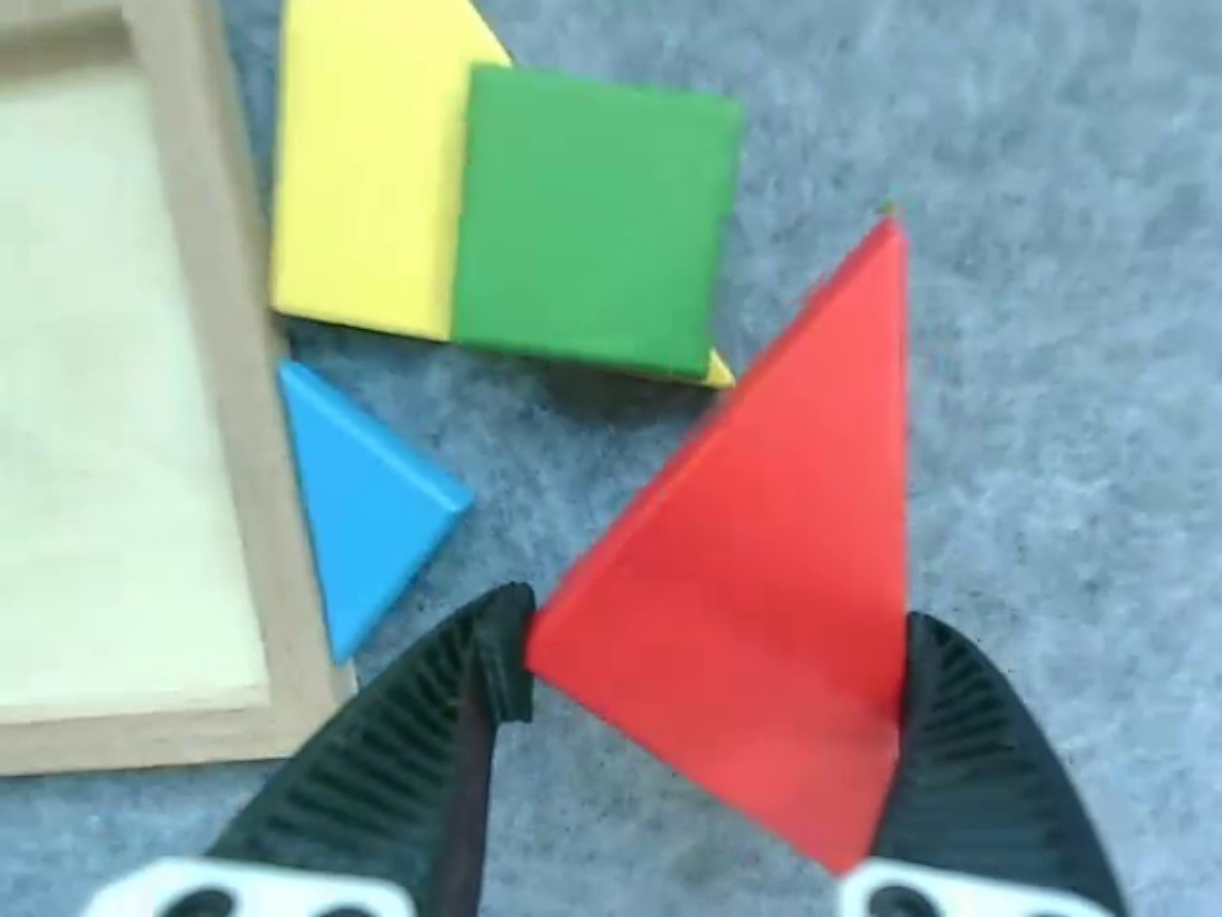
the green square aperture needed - 32 millimetres.
